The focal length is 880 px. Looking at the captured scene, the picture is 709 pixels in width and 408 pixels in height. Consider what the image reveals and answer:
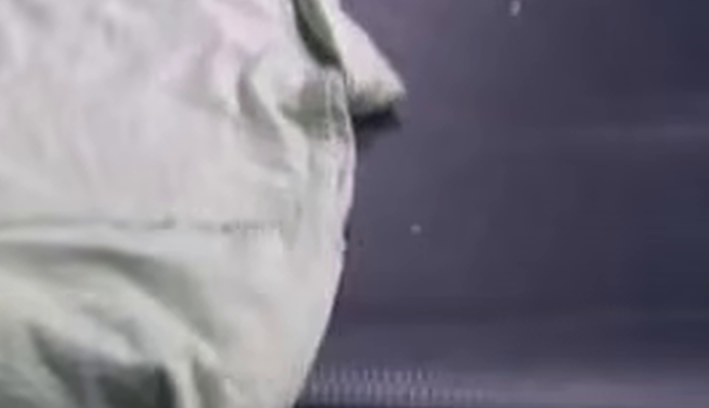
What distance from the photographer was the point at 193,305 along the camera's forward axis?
24.9 cm

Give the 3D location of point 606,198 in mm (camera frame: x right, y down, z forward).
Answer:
(87, -1, 341)

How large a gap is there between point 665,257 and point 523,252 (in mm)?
45

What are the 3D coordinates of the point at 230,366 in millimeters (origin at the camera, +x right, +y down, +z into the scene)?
(-33, 43, 232)

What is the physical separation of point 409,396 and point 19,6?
0.295 meters

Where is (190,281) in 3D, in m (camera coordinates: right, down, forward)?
(-0.049, 0.023, 0.257)

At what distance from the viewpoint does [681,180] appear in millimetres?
358

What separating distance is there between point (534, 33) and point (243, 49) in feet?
0.497

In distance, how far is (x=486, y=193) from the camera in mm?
335

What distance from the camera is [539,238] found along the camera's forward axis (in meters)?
0.313

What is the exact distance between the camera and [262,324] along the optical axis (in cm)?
24.7

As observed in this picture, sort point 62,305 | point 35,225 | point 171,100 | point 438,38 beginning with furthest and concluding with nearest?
point 438,38
point 171,100
point 35,225
point 62,305

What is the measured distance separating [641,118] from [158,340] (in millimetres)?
246

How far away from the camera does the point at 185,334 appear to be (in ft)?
0.784

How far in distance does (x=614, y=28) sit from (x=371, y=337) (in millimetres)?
288

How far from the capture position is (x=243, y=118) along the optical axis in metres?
0.354

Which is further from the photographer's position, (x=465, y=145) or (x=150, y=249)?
(x=465, y=145)

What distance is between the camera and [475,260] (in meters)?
0.298

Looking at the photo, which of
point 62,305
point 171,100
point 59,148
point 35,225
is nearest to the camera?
point 62,305

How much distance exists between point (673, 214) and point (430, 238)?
3.55 inches

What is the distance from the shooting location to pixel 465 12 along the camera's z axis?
0.488 m

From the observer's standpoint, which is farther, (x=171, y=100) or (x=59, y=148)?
(x=171, y=100)
